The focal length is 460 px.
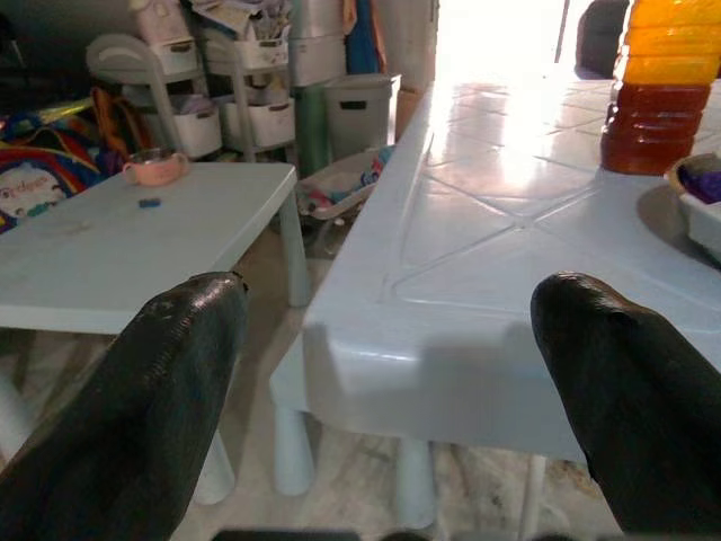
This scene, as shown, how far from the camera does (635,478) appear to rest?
69 mm

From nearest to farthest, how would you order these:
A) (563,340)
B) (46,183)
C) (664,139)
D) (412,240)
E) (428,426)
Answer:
(563,340) → (428,426) → (412,240) → (664,139) → (46,183)

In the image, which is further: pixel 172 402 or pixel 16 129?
pixel 16 129

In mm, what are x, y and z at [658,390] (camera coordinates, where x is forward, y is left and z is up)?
(63, -41, -17)

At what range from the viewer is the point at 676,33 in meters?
0.28

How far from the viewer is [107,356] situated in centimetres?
6.5

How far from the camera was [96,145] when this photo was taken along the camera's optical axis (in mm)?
1212

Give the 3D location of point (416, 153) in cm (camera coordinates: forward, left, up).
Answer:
(38.2, -4.3, 9.6)

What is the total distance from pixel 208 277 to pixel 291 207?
1.04 meters

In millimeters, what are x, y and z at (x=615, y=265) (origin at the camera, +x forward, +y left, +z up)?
(206, -114, 1)

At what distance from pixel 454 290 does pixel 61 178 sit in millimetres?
1227

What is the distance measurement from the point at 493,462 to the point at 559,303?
2.817 feet

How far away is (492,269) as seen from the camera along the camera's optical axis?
20.2 cm

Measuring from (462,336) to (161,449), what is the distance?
4.50 inches

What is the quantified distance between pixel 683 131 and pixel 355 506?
740 mm

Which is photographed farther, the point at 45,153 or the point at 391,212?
the point at 45,153

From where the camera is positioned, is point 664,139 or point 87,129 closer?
point 664,139

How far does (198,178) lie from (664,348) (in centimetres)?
111.7

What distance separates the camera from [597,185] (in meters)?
0.30

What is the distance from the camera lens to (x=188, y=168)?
44.16 inches

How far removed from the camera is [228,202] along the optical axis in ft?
3.08

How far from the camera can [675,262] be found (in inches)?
8.16

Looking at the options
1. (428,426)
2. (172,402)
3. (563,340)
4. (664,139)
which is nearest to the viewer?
(172,402)
